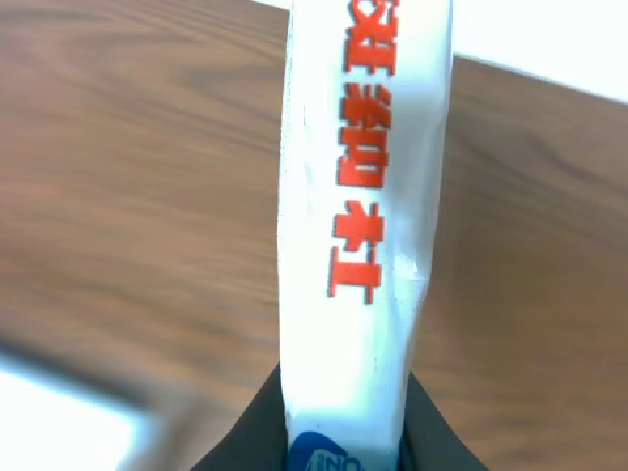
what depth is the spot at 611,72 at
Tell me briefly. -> Depth: 35.2 centimeters.
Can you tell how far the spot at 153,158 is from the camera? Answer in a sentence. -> The camera is 35.9 centimeters from the spot at 153,158.
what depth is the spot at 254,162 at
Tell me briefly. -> Roughly 35.9 centimeters.
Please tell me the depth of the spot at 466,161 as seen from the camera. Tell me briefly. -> Somewhere near 36.2 centimeters.
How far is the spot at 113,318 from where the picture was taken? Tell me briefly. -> Roughly 31.5 centimeters.
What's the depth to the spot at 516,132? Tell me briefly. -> Somewhere near 37.3 centimeters.
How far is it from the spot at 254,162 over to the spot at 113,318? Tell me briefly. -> Around 16.0 centimeters.
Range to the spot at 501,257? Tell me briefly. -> 33.3 centimeters or so.
